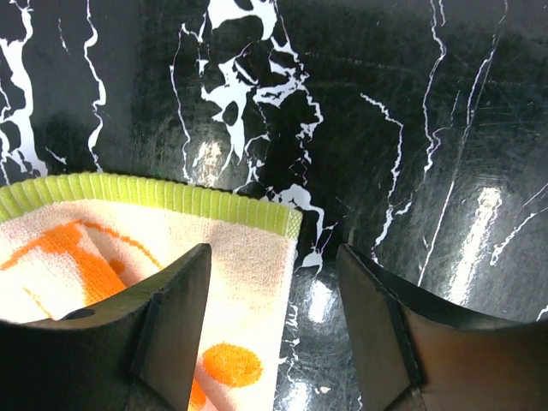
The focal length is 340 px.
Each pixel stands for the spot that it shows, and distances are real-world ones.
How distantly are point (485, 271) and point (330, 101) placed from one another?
0.100m

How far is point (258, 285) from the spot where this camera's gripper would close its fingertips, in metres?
0.019

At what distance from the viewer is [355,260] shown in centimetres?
12.0

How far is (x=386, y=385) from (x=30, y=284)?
143mm

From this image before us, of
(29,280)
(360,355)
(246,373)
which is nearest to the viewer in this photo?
(360,355)

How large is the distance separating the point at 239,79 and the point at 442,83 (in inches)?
3.15

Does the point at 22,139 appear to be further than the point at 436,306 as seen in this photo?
Yes

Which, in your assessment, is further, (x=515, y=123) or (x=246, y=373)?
(x=246, y=373)

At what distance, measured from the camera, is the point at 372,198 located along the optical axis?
0.472 feet

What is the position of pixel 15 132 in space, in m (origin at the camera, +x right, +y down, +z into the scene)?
(-0.123, -0.036, 0.156)

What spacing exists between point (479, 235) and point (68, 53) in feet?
0.634

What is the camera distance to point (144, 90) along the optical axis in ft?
0.469

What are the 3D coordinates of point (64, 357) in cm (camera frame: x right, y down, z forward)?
(-3.2, 2.2, 4.9)

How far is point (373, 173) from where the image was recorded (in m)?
0.141

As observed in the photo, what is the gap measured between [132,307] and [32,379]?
0.033 m

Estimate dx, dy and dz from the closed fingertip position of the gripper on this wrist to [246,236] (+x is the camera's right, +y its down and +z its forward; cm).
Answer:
(-1.2, -0.7, 0.2)

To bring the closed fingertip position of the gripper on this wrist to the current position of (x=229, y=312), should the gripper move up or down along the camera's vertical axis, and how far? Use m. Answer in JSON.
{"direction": "down", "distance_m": 0.031}

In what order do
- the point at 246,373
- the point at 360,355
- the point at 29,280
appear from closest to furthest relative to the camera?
the point at 360,355 < the point at 29,280 < the point at 246,373

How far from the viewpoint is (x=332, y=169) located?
14.3 cm

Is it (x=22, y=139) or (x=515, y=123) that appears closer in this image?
(x=515, y=123)

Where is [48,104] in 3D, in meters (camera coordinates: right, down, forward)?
(-0.104, -0.048, 0.150)

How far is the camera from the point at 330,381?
0.172 metres

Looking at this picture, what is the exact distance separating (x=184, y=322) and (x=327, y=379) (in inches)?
3.96

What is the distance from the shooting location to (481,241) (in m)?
0.143

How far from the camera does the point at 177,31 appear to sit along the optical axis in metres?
0.135

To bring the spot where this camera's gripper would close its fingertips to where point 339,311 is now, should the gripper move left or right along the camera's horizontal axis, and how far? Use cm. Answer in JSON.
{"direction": "right", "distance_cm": 3.2}

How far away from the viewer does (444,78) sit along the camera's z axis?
128mm
